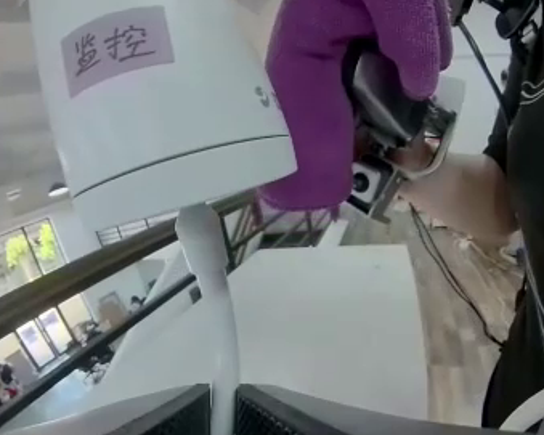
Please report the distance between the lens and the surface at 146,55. ~6.8 centimeters.
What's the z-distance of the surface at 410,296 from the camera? ~53.7 centimeters.
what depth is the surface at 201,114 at ~7.0 centimeters.
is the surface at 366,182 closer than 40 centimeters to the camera Yes.
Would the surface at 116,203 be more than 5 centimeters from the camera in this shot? Yes.
